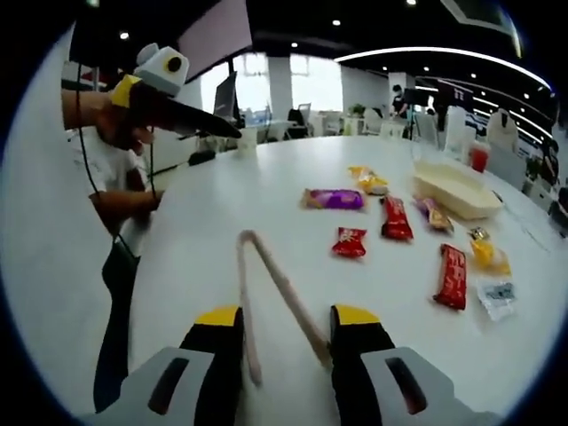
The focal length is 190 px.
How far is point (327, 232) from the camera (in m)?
0.198
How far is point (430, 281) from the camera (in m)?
0.124
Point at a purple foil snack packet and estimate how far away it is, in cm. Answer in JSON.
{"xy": [316, 199], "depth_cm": 23.9}
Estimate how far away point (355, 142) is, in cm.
66.5
